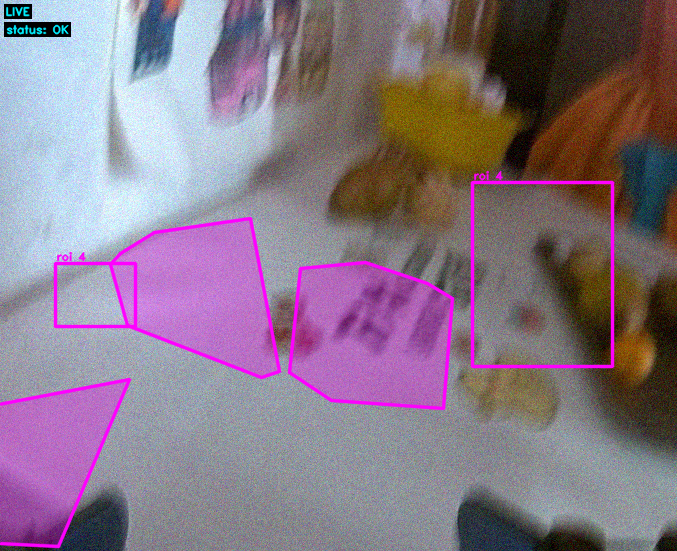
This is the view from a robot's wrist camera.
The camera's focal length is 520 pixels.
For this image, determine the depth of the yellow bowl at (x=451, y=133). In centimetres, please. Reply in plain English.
Its depth is about 60.6 cm.
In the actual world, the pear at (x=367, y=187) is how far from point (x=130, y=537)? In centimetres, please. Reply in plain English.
Straight line: 34.1 cm.
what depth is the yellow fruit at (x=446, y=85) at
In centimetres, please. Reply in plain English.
It's 56.7 cm away.
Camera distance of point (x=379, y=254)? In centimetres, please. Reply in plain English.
39.8 cm from the camera.
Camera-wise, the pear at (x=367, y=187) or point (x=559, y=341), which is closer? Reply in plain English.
The closer one is point (x=559, y=341).
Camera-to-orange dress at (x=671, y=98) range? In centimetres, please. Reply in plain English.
It's about 80.1 cm away.
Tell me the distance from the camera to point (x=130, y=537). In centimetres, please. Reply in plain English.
Around 15.1 cm.
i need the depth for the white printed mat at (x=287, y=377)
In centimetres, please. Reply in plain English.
Around 24.5 cm.
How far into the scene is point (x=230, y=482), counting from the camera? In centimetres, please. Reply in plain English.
18.3 cm from the camera.
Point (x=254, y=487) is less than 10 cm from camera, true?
Nope.
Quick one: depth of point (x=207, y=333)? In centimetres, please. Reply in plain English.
Its depth is about 26.3 cm.
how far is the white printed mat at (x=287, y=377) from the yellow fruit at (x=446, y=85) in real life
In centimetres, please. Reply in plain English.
It's about 44.7 cm.
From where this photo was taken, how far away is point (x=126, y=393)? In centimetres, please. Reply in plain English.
21.2 cm, roughly.
